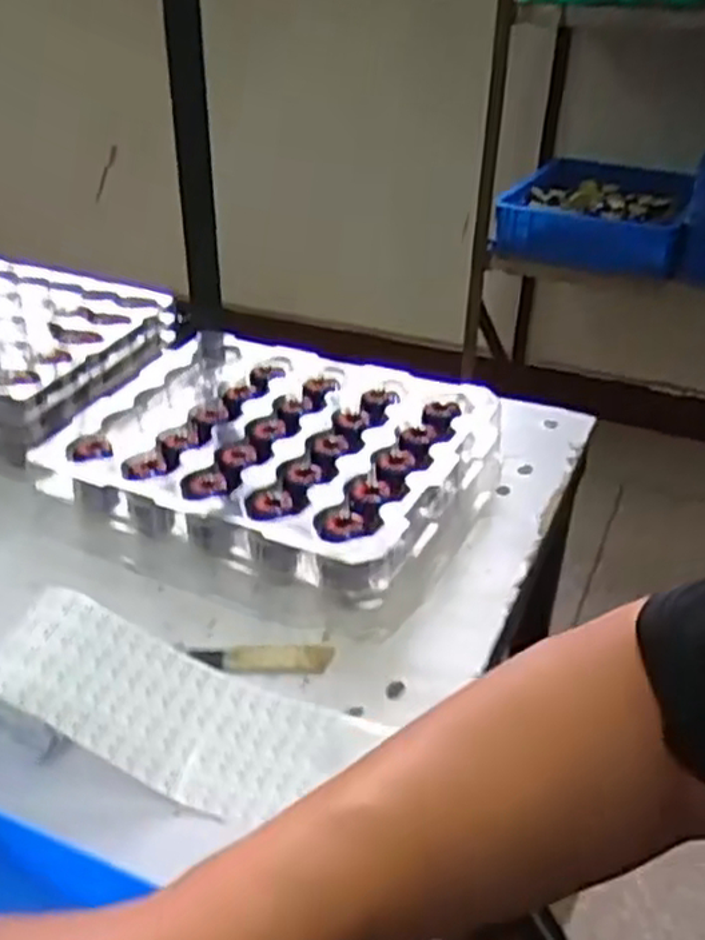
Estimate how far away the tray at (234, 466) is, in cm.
70.6
